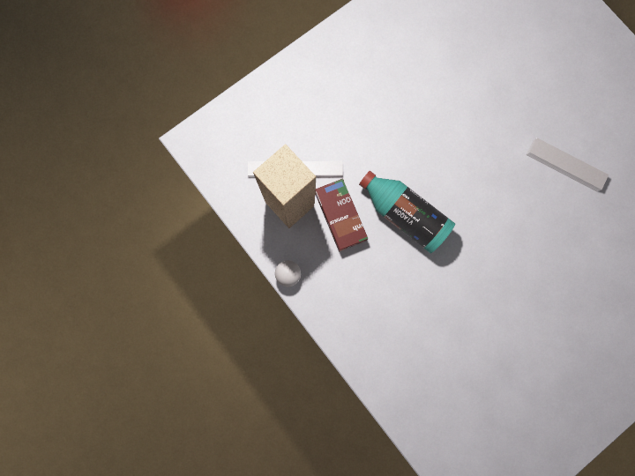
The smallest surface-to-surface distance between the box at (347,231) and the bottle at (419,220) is 2.0 centimetres.
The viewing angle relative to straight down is 8 degrees.
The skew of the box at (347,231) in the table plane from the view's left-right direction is 68 degrees.
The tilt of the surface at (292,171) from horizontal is 0 degrees.
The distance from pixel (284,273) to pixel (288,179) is 18.7 centimetres.
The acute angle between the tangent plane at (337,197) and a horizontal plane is 0 degrees.
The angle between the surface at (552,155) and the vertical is 90 degrees.
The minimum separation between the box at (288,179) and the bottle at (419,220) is 8.0 centimetres.
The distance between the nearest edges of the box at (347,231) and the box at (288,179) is 0.9 centimetres.
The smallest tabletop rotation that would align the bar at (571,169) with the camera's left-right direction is 29 degrees.
